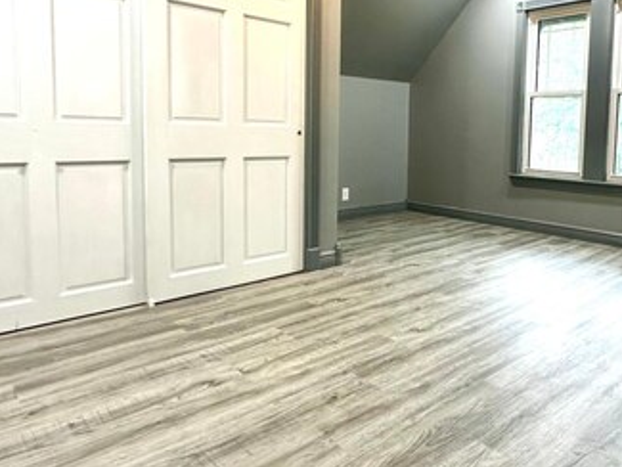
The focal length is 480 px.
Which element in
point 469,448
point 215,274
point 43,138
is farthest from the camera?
point 215,274

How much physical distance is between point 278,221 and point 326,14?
1.33 metres

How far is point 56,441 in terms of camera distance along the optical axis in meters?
1.66

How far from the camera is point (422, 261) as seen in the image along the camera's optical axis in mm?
3445

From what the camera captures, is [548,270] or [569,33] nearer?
[548,270]

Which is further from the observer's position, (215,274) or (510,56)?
(510,56)

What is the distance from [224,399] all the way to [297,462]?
0.44 m

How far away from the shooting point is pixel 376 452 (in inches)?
58.0

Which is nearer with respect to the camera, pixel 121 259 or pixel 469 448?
pixel 469 448

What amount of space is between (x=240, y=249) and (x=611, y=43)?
328cm

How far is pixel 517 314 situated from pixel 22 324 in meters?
2.30

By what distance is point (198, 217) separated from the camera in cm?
278

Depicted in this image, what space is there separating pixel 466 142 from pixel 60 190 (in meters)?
3.63

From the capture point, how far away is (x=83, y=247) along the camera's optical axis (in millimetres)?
2540

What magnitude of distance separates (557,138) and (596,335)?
2499mm

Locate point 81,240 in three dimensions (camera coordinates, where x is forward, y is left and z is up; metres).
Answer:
(2.53, 1.05, 0.00)

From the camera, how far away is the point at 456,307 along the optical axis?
2545mm

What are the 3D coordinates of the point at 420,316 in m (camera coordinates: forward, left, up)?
(2.44, -0.57, -0.40)

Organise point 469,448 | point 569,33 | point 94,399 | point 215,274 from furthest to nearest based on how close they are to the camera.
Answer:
1. point 569,33
2. point 215,274
3. point 94,399
4. point 469,448

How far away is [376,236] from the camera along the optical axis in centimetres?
424

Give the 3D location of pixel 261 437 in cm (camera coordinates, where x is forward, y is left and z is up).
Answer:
(160, 13, -59)

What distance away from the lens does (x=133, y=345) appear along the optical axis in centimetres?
228

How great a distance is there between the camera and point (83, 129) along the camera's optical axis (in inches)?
95.3
